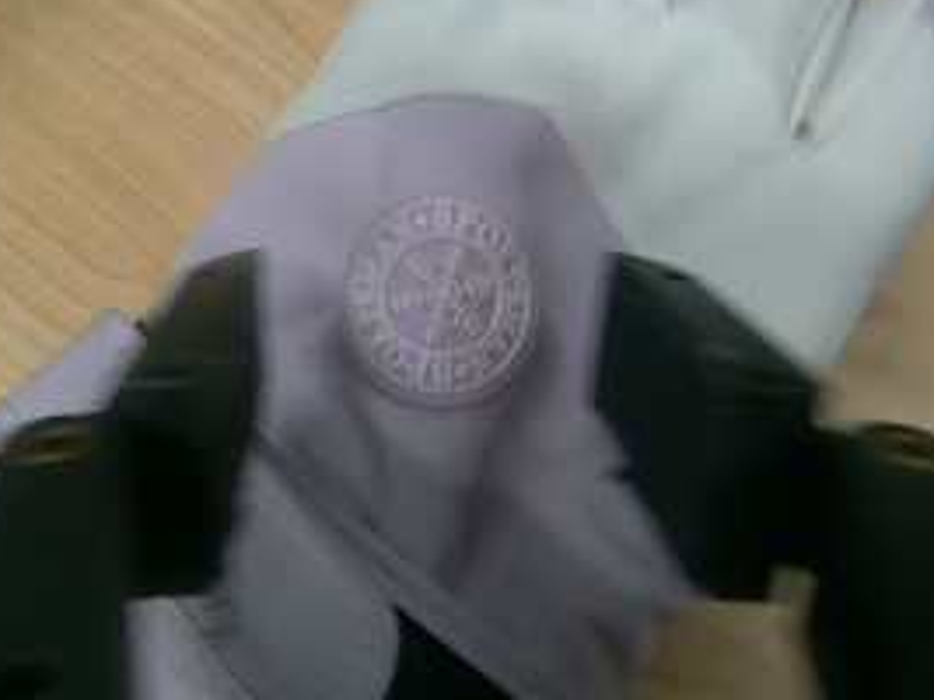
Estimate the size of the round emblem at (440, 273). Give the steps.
Actual size ≈ 3.0 cm
Edge pixels: (440, 197), (440, 404)
Apparent size = 404 - 197 = 207 px
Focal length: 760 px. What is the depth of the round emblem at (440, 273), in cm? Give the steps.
Distance from the camera = focal length · actual size / apparent size = 760 · 3.0 / 207 = 11.0 cm
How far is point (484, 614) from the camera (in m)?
0.100
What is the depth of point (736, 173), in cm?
11.6
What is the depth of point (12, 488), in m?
0.061
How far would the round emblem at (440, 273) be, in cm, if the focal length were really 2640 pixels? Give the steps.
Distance from the camera = focal length · actual size / apparent size = 2640 · 3.0 / 207 = 38.3 cm
